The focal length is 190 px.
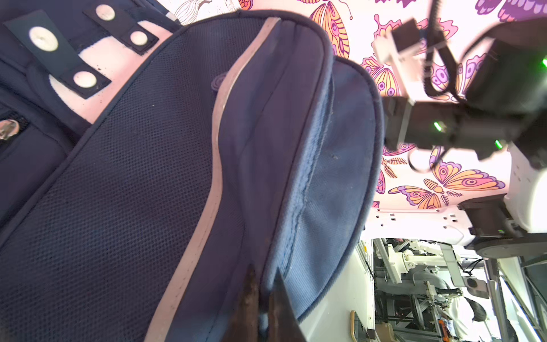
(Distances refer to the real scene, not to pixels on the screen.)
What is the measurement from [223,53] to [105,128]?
0.335 ft

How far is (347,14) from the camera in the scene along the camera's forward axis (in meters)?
0.562

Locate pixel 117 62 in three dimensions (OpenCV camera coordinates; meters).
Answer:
(-0.132, -0.089, 0.174)

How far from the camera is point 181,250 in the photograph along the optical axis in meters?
0.122

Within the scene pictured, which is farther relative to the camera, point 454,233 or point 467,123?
point 454,233

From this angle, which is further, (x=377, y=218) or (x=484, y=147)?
(x=377, y=218)

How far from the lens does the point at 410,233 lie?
413 mm

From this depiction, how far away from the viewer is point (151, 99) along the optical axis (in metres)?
0.155

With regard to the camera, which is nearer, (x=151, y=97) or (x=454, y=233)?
(x=151, y=97)

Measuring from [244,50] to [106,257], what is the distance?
0.514 ft

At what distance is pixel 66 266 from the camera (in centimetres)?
11.0

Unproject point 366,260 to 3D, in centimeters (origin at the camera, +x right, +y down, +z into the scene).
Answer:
(48.4, 40.6, 89.2)

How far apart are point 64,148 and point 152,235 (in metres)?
0.080

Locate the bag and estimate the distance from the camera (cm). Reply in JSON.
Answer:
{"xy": [133, 177], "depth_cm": 13.1}

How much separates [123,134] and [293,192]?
0.131 m

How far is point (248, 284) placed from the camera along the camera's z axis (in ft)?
0.256

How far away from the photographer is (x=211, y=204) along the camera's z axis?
0.130 metres

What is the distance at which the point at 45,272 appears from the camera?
10.7 centimetres
